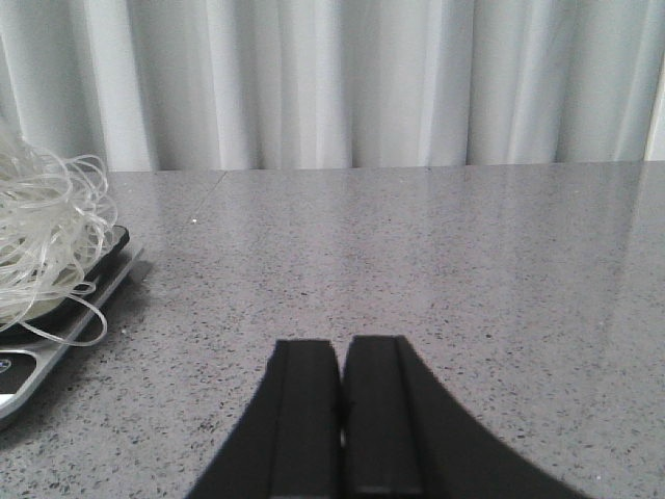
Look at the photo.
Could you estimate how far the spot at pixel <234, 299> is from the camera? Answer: ~35.5cm
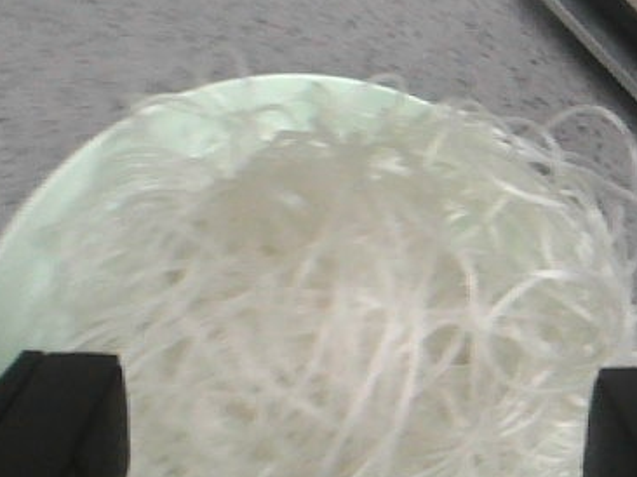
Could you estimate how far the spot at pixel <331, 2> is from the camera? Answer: ~30.7cm
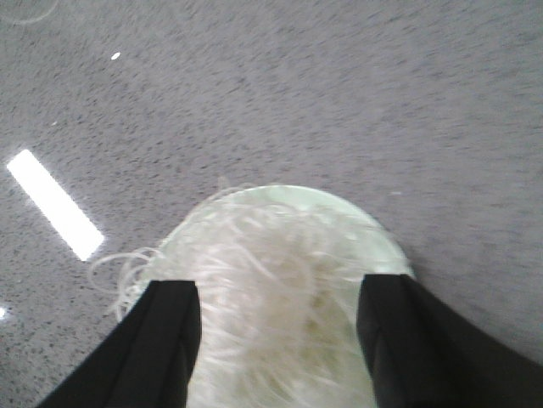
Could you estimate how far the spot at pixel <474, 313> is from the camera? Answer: ~24.3cm
